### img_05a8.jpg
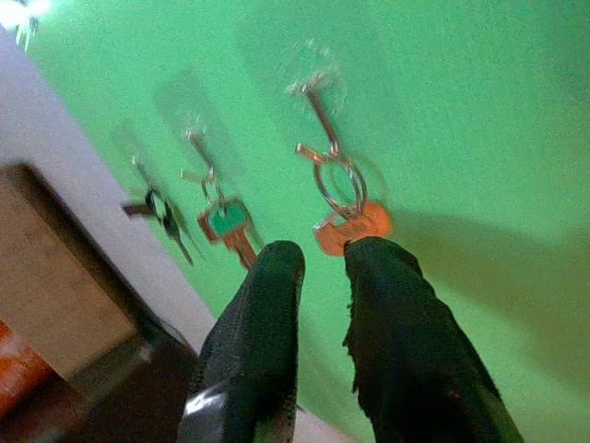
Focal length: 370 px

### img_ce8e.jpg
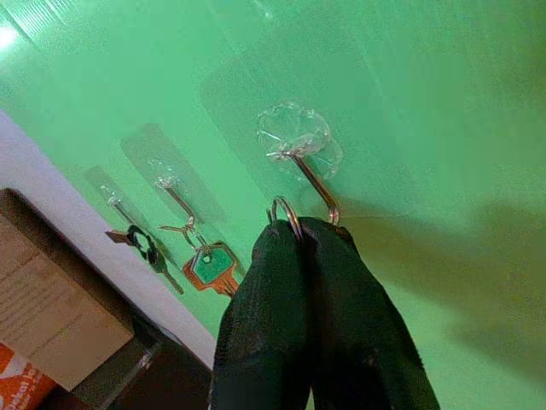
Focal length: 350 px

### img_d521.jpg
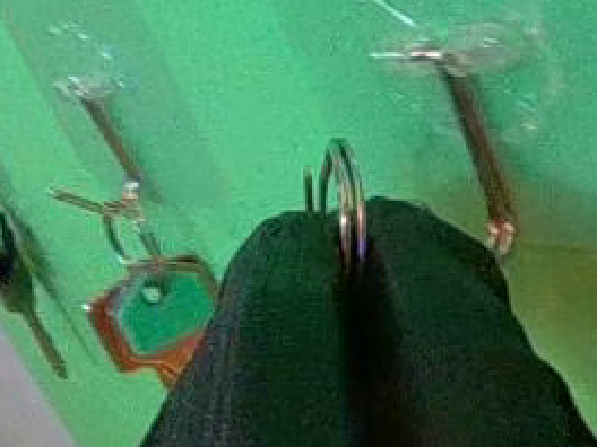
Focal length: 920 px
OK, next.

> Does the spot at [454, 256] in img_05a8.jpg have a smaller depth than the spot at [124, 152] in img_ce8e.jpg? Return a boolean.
True
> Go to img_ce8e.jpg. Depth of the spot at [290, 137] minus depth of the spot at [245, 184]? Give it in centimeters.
-2.9
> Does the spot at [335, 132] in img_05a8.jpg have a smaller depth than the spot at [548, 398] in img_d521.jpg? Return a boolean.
False
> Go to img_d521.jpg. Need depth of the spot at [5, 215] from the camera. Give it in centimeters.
26.3
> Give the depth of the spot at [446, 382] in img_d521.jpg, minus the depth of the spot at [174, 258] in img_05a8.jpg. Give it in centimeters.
-29.2
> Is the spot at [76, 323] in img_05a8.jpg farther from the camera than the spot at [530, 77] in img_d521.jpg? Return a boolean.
True
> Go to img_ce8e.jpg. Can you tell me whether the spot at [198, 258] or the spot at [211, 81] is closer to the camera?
spot at [211, 81]
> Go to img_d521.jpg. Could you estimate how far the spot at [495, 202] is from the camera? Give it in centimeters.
10.9
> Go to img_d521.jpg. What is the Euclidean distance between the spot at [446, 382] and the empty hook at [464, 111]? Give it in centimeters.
4.2
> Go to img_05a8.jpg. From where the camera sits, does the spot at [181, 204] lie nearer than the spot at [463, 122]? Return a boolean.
False
